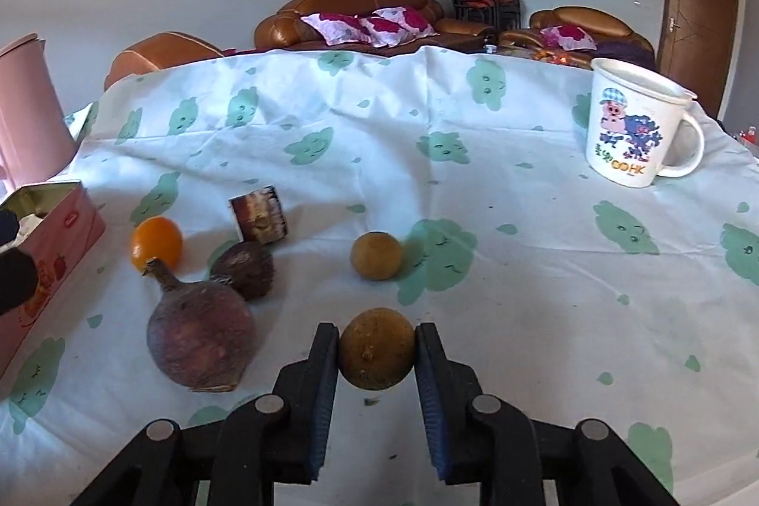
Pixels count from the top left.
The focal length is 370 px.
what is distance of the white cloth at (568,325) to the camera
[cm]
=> About 16.5 cm.
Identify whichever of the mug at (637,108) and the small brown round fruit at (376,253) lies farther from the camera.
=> The mug.
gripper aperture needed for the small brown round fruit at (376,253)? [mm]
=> About 27 mm.
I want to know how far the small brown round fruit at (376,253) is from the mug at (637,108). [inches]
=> About 9.3 in.
